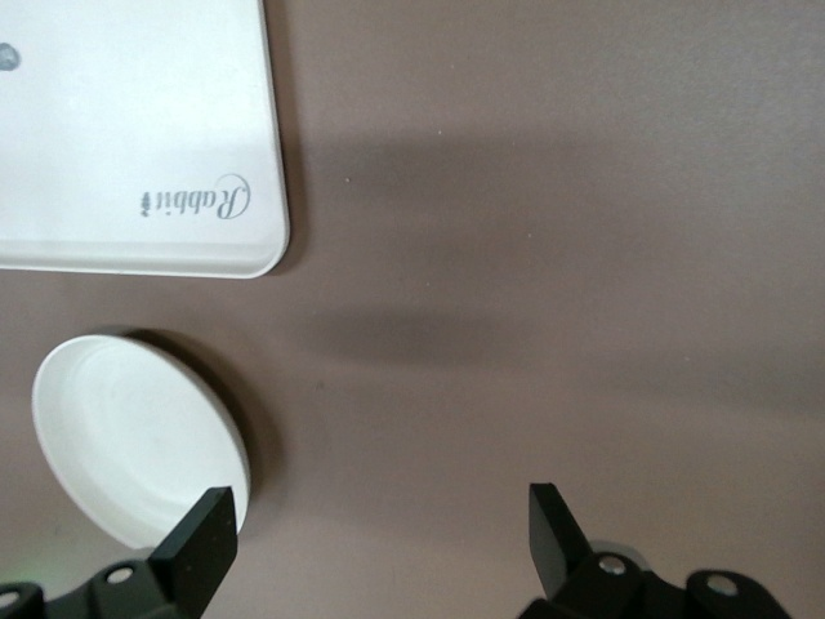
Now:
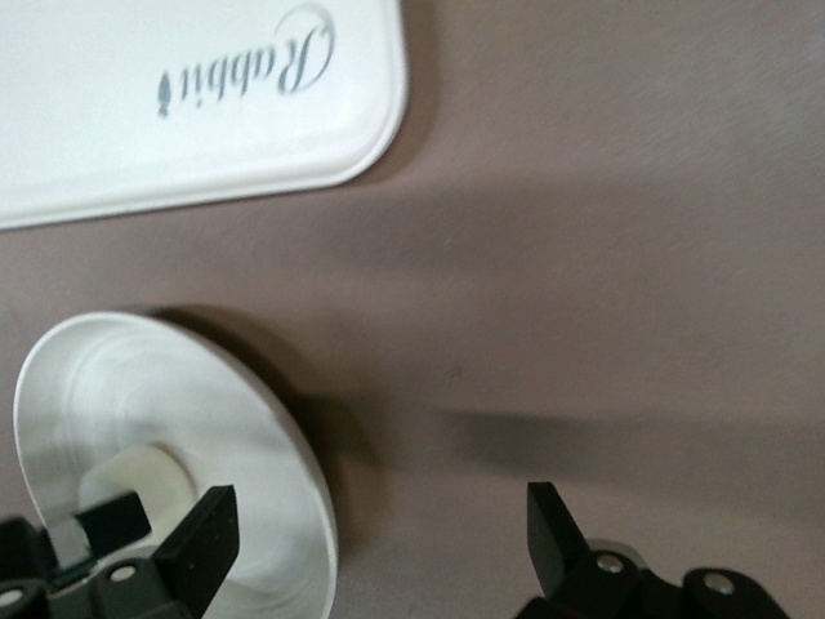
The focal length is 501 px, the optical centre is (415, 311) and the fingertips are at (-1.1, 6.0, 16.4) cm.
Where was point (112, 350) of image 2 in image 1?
[102, 354]
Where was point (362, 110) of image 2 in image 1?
[266, 236]
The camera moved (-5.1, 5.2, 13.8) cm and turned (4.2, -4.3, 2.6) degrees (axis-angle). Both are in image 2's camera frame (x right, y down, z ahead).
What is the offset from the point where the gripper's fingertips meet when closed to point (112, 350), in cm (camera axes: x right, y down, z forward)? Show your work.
Same point in image 1: (102, 354)
Lens distortion: small
With the camera's turn undone = (102, 354) rotated by (-4.2, 4.3, -2.6) degrees = (152, 402)
Shift in y = 402 − 350 = 52 px
Pixels from centre = 402 − 311 = 91 px
Depth = (focal length × move down − pixels from centre × move ahead) / shift = (501 × 5.2 − 91 × 13.8) / 52 = (2605.2 − 1255.8) / 52 = 1349.4 / 52 = 26.0 cm
Right of the camera ≈ -15.9 cm
Down from the camera ≈ 2.0 cm
From the fingertips = (right, down, depth) − fingertips = (-15.9, 2.0, 26.0) − (-1.1, 6.0, 16.4) = (-14.8, -4.0, 9.6) cm
Between the fingers? no
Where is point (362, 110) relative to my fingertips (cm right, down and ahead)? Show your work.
Same point in image 1: (266, 236)
Lens distortion: small
With the camera's turn undone = (266, 236) rotated by (-4.2, 4.3, -2.6) degrees = (305, 280)
Shift in y = 280 − 110 = 170 px
Pixels from centre = 280 − 311 = -31 px
Depth = (focal length × move down − pixels from centre × move ahead) / shift = (501 × 5.2 − (-31) × 13.8) / 170 = (2605.2 − (-427.8)) / 170 = 3033 / 170 = 17.8 cm
Right of the camera = (x − centre x) × depth / focal length = (362 − 415) × 17.8 / 501 = -1.9 cm
Down from the camera = (y − centre y) × depth / focal length = (110 − 311) × 17.8 / 501 = -7.1 cm
From the fingertips = (right, down, depth) − fingertips = (-1.9, -7.1, 17.8) − (-1.1, 6.0, 16.4) = (-0.8, -13.1, 1.4) cm
Between the fingers? no
